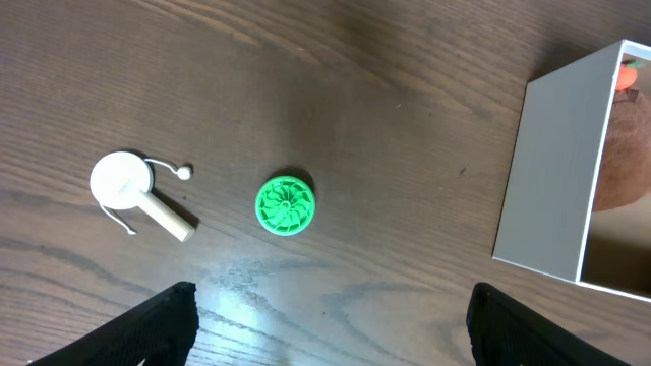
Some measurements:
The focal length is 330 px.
Give the straight-line distance between the box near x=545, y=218 and the tool tip.
(A) 41.1 centimetres
(B) 103.9 centimetres
(C) 65.3 centimetres
(D) 25.8 centimetres
D
tool tip to the green round toy, distance please
(A) 85.3 centimetres
(B) 40.8 centimetres
(C) 19.5 centimetres
C
